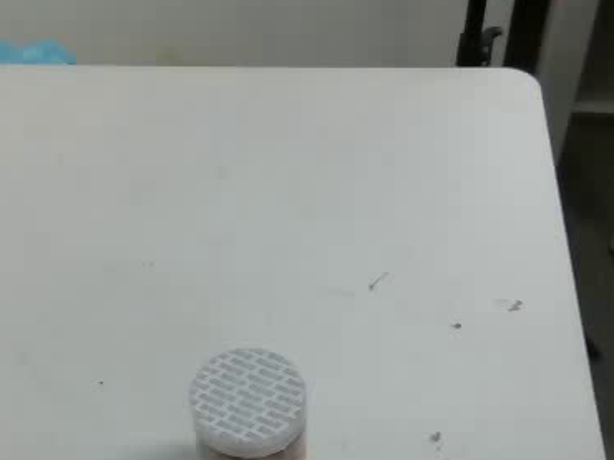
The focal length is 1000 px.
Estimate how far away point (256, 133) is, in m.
0.857
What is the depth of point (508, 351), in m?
0.702
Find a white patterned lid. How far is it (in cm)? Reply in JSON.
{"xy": [248, 394], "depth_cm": 54.4}
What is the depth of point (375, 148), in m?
0.839
